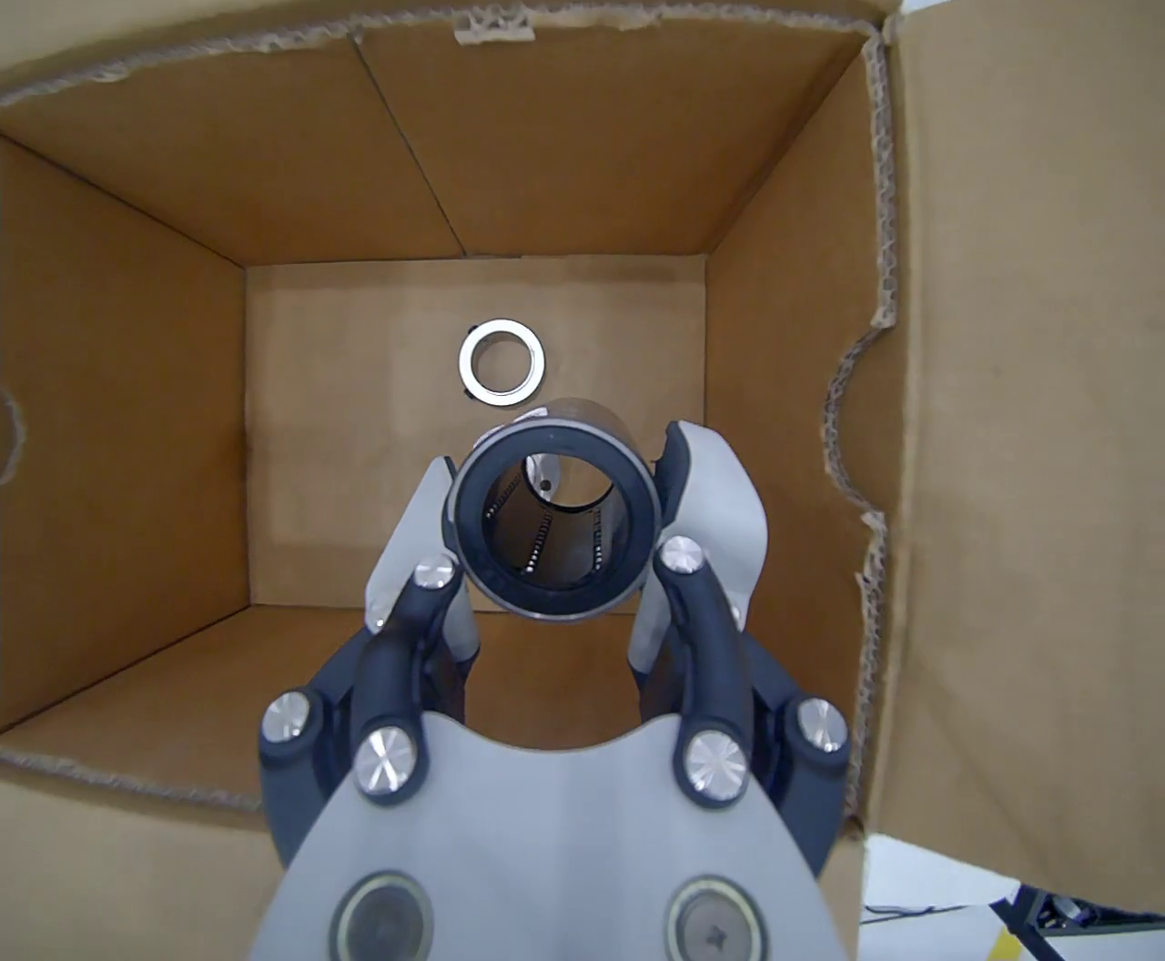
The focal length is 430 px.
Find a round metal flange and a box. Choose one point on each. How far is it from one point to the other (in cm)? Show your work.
Round metal flange: at (499, 399), depth ~ 25.5 cm
Box: at (859, 241), depth ~ 11.8 cm
Offset across the image ~ 12.7 cm
Depth offset = 25.5 - 11.8 = 13.7 cm
Straight-line distance = sqrt(offset across the image**2 + depth offset**2) = sqrt(12.7**2 + 13.7**2) = 18.7 cm
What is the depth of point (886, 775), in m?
0.112
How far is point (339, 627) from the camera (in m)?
0.254
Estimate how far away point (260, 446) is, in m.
0.273
